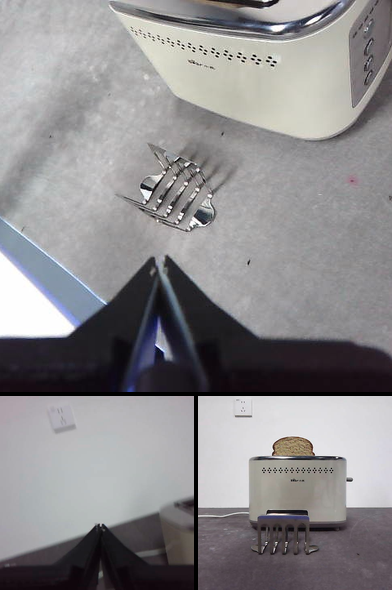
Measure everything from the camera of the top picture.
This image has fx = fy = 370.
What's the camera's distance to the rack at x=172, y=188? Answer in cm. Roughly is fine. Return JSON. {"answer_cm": 47}
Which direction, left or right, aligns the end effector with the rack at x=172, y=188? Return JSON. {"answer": "right"}
